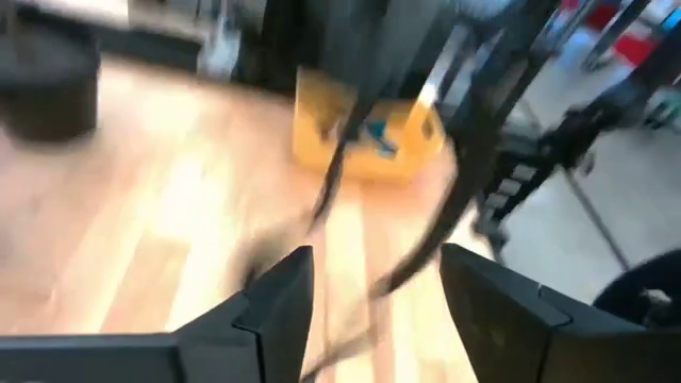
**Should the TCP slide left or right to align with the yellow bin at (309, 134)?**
left

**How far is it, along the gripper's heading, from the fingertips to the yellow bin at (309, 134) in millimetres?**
328 mm

